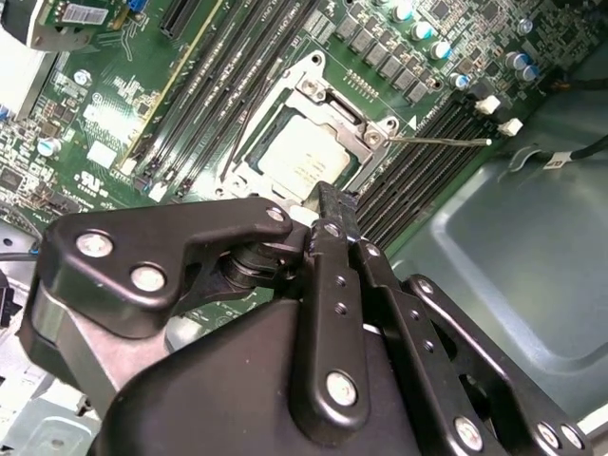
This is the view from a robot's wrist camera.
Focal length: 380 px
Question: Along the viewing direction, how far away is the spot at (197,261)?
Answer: approximately 0.091 m

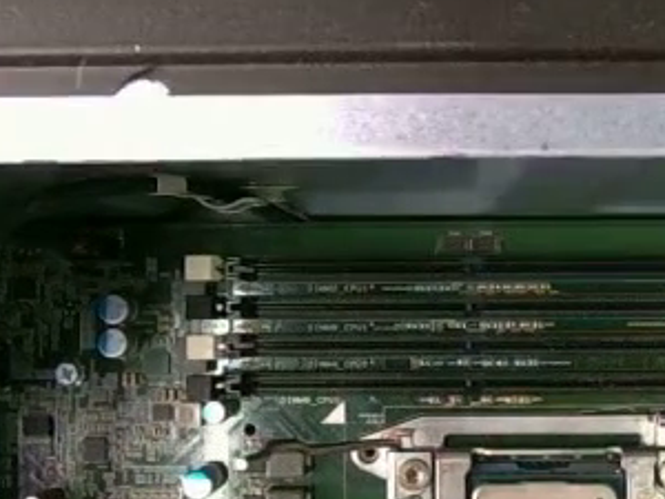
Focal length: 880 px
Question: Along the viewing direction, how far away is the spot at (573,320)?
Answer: approximately 0.229 m

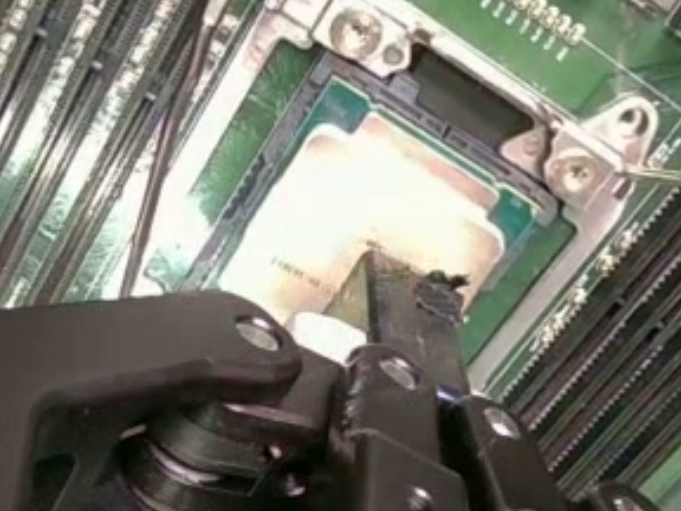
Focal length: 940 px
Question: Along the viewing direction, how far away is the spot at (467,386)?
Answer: approximately 0.141 m

